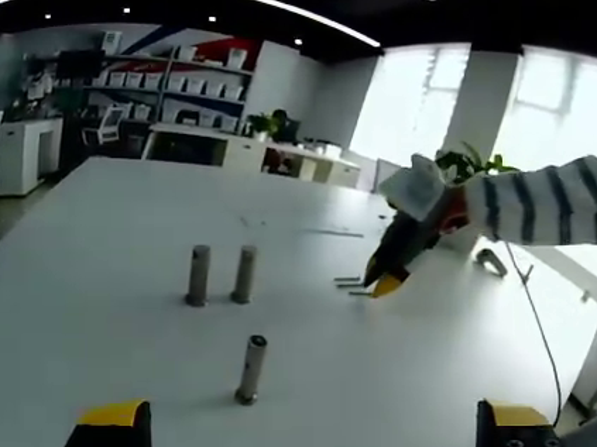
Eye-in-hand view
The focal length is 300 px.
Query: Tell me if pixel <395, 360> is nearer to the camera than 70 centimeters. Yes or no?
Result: Yes
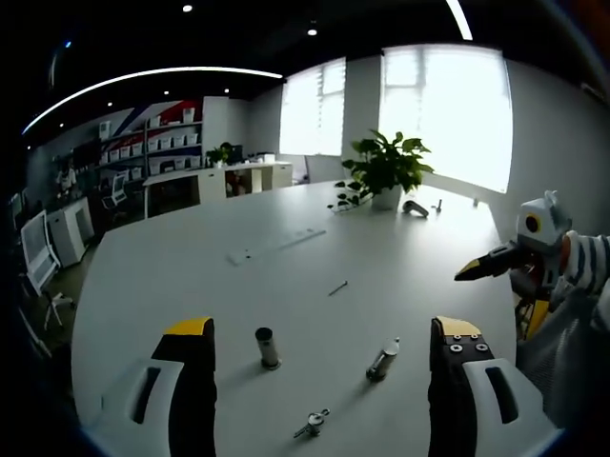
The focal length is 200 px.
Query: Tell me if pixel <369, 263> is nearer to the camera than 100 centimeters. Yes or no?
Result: Yes
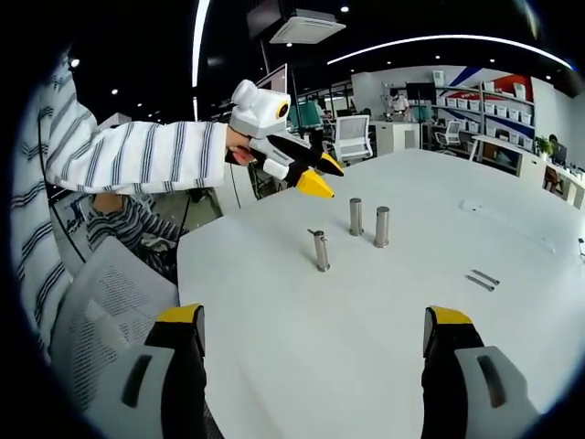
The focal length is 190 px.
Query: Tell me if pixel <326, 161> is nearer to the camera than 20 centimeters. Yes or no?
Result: No
